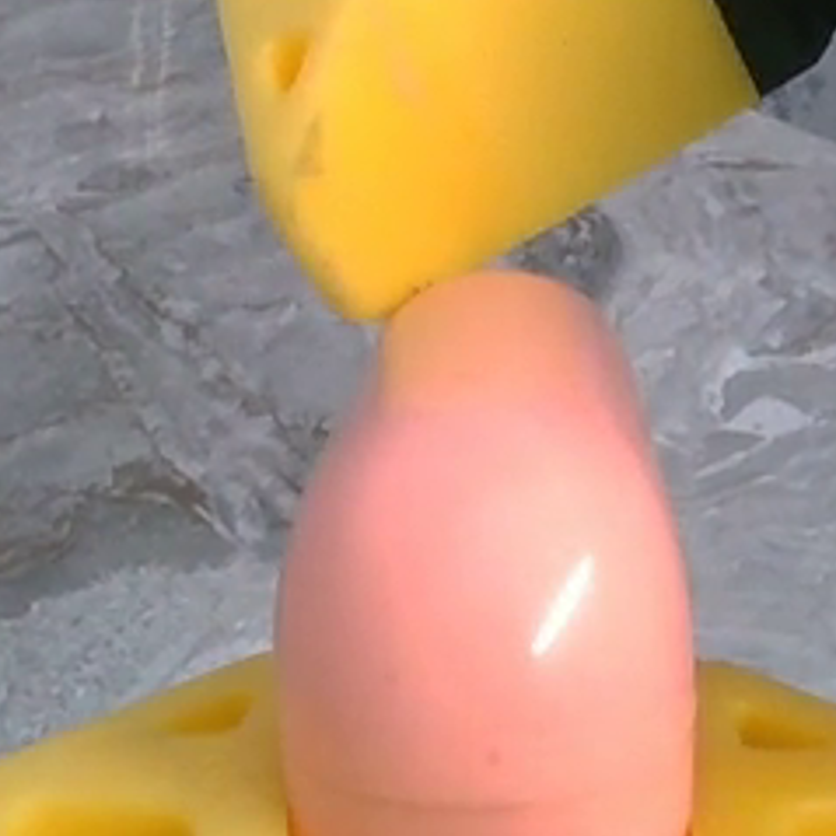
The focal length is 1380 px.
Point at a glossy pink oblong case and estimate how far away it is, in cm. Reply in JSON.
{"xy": [491, 683], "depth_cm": 6.0}
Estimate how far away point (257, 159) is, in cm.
10.5
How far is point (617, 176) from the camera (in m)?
0.130
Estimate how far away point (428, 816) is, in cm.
6.1
